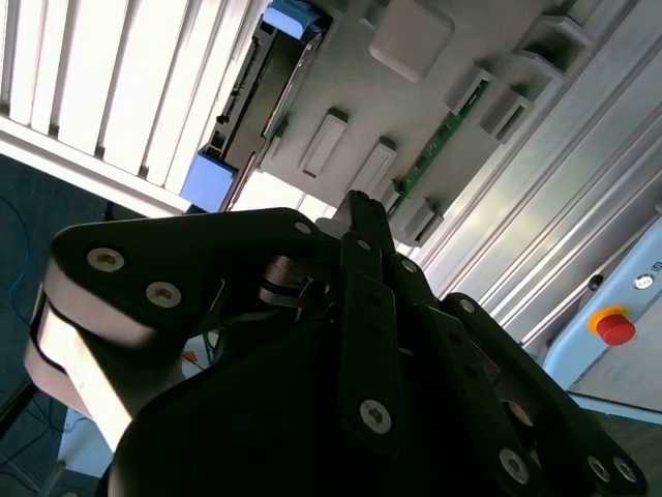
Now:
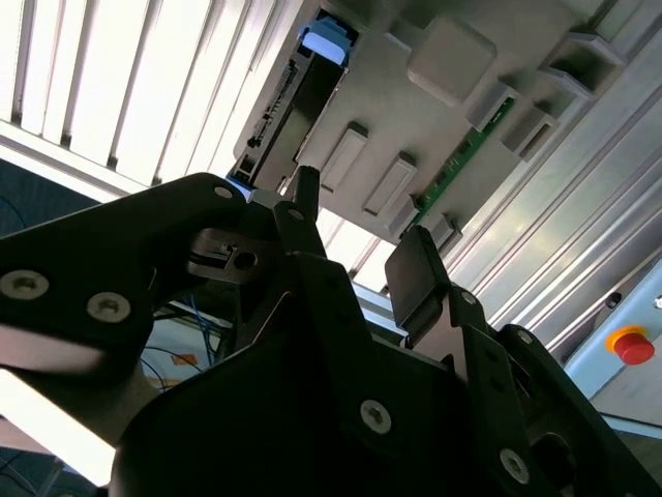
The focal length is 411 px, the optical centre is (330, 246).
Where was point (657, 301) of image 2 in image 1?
[637, 282]
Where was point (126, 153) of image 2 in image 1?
[113, 143]
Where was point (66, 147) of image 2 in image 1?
[54, 137]
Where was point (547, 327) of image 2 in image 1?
[533, 311]
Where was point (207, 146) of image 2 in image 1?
[191, 136]
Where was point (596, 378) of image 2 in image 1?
[580, 361]
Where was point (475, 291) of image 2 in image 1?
[458, 276]
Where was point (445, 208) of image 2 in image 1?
[427, 193]
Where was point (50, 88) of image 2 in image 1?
[37, 79]
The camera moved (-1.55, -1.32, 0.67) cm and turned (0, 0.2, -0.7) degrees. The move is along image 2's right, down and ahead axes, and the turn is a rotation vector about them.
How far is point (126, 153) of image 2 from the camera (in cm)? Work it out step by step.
Same point in image 1: (113, 143)
Lens distortion: small
With the camera's turn undone = (113, 143) rotated by (0, -0.2, 0.7) degrees = (112, 140)
Disparity in x = 112 - 126 = -14 px
Pixels from centre = 112 - 330 = -218 px
Depth = (focal length * move right - pixels from centre * move ahead) / disparity = (411 * (-1.55) - (-218) * 0.67) / (-14) = (-637.05 - (-146.06)) / (-14) = -490.99 / (-14) = 35.1 cm
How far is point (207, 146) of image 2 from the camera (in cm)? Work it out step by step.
Same point in image 1: (191, 136)
Lens distortion: small
With the camera's turn undone = (191, 136) rotated by (0, -0.2, 0.7) degrees = (191, 134)
Disparity in x = 191 - 207 = -16 px
Pixels from centre = 191 - 330 = -139 px
Depth = (focal length * move right - pixels from centre * move ahead) / disparity = (411 * (-1.55) - (-139) * 0.67) / (-16) = (-637.05 - (-93.13)) / (-16) = -543.92 / (-16) = 34.0 cm
